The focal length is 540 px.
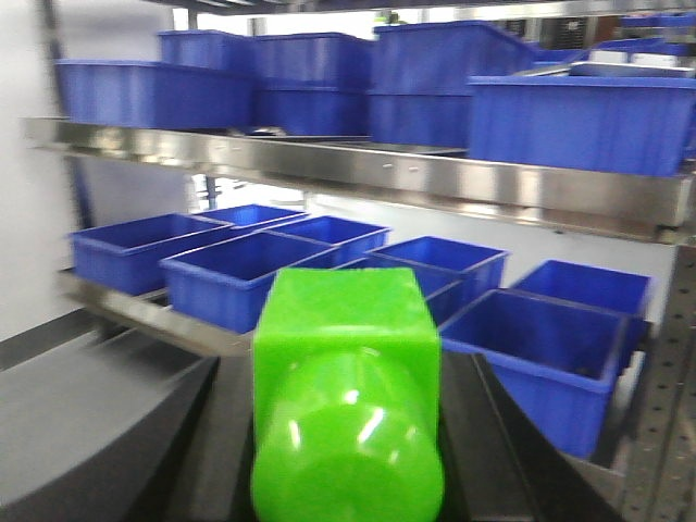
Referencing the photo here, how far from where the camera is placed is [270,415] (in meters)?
0.086

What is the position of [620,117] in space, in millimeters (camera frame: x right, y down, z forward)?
(466, -194, 876)

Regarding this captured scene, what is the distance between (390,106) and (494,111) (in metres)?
0.402

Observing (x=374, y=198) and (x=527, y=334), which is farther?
(x=527, y=334)

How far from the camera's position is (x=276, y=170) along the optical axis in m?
1.211

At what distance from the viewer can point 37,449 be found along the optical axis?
1.605 m

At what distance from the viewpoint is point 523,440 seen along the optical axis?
0.285ft

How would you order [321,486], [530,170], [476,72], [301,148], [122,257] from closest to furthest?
[321,486] → [530,170] → [301,148] → [476,72] → [122,257]

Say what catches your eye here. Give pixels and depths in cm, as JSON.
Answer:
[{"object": "close green block", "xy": [348, 404], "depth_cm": 8.2}]

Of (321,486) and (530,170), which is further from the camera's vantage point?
(530,170)

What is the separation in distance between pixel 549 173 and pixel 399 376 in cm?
92.0

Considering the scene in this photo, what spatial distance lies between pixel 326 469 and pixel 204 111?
171.5 centimetres

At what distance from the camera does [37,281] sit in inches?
70.37

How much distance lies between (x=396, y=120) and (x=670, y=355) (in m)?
0.784

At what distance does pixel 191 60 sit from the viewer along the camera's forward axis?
187.6 cm

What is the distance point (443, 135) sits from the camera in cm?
127.1

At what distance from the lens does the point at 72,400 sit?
5.955 feet

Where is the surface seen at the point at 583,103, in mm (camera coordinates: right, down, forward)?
(418, -224, 903)
